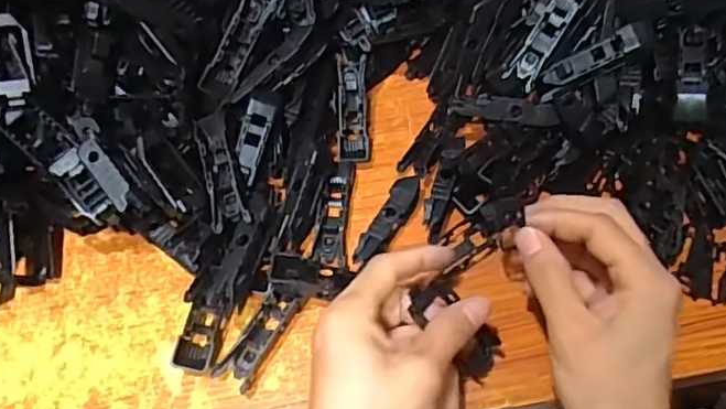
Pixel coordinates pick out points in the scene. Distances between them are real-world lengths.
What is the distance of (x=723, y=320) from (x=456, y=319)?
0.521 ft

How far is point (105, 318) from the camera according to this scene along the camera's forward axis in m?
0.340

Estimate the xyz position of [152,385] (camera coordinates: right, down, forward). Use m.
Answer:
(-0.108, 0.093, 0.322)

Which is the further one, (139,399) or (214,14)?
(214,14)

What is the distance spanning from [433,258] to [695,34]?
197mm

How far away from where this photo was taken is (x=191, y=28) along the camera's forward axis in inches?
13.84

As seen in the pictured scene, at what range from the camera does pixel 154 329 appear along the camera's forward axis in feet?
1.105

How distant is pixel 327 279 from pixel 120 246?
0.411 feet

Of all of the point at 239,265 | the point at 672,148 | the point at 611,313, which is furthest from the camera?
the point at 672,148

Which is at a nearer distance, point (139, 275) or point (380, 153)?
point (139, 275)

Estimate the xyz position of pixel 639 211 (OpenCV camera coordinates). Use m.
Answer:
(0.157, 0.004, 0.347)

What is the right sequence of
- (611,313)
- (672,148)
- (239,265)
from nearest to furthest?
(611,313)
(239,265)
(672,148)

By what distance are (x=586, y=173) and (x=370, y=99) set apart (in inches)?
5.77

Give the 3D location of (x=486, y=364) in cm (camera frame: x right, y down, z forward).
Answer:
(6.4, 8.3, 31.9)

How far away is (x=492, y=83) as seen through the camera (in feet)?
1.249

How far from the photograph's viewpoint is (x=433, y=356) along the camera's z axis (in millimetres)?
265

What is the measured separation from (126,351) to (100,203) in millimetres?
79

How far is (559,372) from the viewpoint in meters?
0.271

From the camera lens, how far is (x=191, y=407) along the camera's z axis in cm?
31.5

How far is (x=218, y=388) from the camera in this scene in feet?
1.048

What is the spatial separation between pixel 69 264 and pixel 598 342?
0.935 ft

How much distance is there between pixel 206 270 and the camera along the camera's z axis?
0.328 m

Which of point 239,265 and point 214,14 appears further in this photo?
point 214,14
